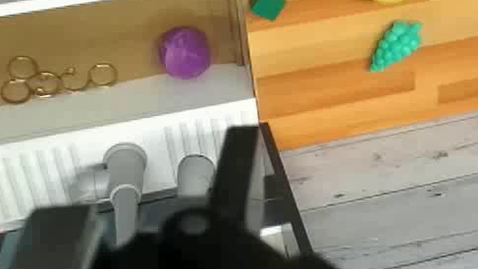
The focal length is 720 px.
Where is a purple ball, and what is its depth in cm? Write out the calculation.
Location: (185, 53)
Endpoints: (158, 56), (210, 50)
Size in pixels = √((210 - 158)² + (56 - 50)²) = 52 px
Actual size ≈ 6.5 cm
Distance = focal length × actual size / size in pixels = 720 × 6.5 / 52 = 90.0 cm
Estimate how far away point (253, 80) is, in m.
0.839
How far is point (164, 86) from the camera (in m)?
0.912
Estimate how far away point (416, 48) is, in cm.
83.1
